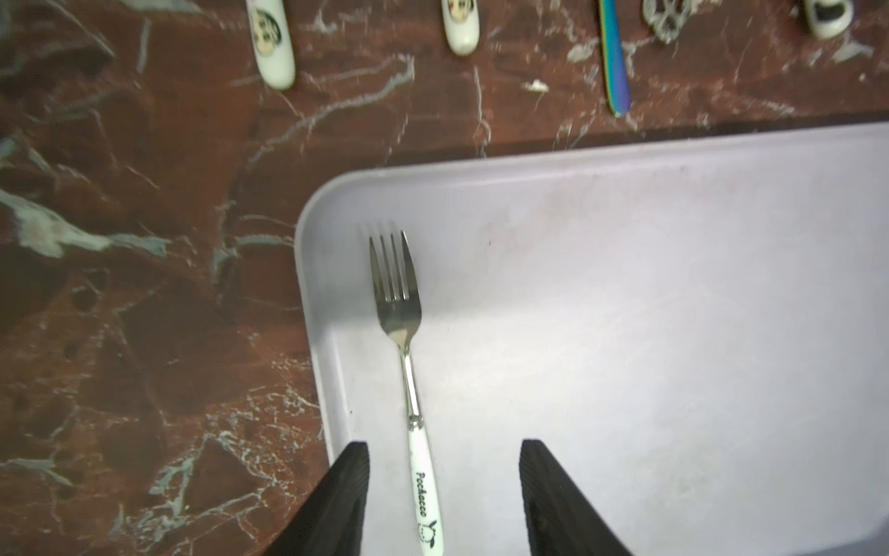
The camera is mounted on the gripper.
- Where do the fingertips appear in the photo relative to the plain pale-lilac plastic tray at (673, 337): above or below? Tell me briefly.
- The fingertips appear below the plain pale-lilac plastic tray at (673, 337) in the photo.
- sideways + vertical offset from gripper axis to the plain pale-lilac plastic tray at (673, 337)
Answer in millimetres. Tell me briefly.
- It's 136 mm to the right and 25 mm down.
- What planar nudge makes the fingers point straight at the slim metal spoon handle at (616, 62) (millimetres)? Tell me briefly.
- You'd go 89 mm to the right and 108 mm up.
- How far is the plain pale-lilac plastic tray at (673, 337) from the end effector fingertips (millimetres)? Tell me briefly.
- The plain pale-lilac plastic tray at (673, 337) is 164 mm away.
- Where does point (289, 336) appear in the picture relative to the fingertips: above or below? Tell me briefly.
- Point (289, 336) appears above the fingertips in the picture.
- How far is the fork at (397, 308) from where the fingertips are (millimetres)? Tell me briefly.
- It's 81 mm.
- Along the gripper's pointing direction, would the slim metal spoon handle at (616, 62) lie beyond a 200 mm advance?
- No.
